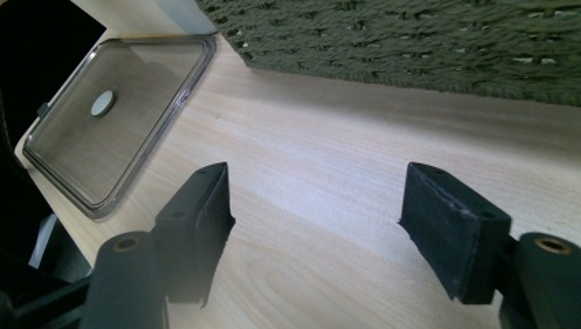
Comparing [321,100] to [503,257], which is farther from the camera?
[321,100]

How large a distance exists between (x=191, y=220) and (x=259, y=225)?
0.106 metres

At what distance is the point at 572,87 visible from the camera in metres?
0.115

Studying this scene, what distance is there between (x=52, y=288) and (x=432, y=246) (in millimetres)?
554

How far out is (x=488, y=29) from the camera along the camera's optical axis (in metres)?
0.112

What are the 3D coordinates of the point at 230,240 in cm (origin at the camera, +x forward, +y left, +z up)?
(17.8, 3.5, -4.6)

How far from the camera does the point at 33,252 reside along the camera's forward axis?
49.90 inches

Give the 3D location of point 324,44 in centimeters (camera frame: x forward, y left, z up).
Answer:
(17.0, -2.0, 6.9)

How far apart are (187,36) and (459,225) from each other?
338 millimetres

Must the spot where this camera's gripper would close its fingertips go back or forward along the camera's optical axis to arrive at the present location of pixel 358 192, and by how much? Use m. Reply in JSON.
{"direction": "forward", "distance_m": 0.040}

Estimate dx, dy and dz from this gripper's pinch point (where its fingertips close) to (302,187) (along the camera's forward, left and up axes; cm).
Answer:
(5.9, 0.2, -0.5)

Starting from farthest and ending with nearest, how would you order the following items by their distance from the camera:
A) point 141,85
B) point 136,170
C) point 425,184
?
point 141,85
point 136,170
point 425,184

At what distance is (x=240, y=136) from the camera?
215mm

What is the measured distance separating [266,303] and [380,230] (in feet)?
0.223

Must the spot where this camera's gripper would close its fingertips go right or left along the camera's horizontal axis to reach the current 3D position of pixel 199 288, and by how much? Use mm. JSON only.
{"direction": "left", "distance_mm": 31}

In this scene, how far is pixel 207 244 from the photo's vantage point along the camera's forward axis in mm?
78

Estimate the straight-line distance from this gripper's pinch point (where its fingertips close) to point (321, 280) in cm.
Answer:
5.7

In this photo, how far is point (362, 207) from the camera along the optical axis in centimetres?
14.8

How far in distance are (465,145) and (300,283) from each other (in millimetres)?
102

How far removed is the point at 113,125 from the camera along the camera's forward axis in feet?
1.050

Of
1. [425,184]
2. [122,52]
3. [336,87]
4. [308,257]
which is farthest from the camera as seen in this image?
[122,52]

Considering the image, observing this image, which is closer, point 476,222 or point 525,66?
point 476,222

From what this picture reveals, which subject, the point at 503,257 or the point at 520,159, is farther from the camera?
the point at 520,159

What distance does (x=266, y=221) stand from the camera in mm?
172

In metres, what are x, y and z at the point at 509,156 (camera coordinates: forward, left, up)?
(0.127, -0.094, 0.003)

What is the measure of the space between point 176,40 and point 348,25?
0.256 m

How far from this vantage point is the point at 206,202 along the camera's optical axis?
0.078 metres
